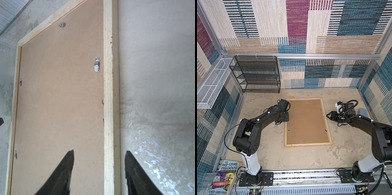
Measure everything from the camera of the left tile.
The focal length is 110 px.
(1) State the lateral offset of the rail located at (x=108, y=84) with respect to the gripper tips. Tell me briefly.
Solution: Estimate: 15 millimetres to the right.
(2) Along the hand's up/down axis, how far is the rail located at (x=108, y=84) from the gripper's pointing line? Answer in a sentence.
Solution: That's 28 millimetres up, gripper frame.
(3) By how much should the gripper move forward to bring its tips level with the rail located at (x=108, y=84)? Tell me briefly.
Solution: 91 millimetres ahead.
